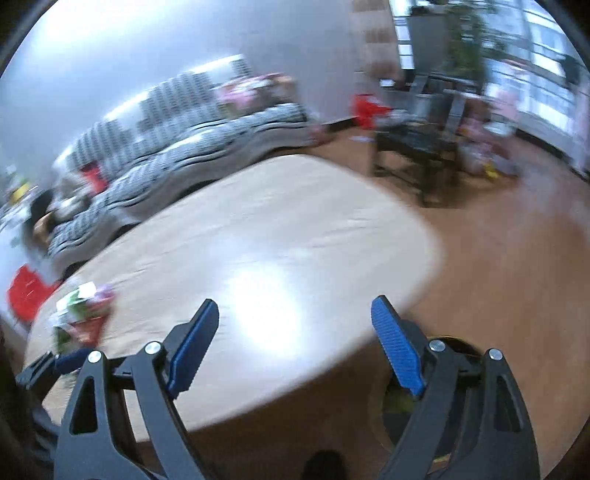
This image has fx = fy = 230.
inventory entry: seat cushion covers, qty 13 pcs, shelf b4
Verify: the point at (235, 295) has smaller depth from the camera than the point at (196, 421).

No

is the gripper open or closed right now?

it's open

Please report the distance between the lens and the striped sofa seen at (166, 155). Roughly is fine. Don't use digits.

Ninety-three centimetres

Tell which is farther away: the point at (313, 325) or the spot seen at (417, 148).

The spot seen at (417, 148)

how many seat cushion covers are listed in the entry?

13 pcs

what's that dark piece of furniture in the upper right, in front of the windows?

it looks like a black chair with armrests.

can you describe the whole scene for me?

it's a blurry view of a living room with a big pale table with rounded corners in the middle and a brown floor around it. a patterned sofa sits along the wall at the upper left, and a dark chair and some clutter are near bright windows at the upper right. two gripper fingers with blue pads show at the bottom.

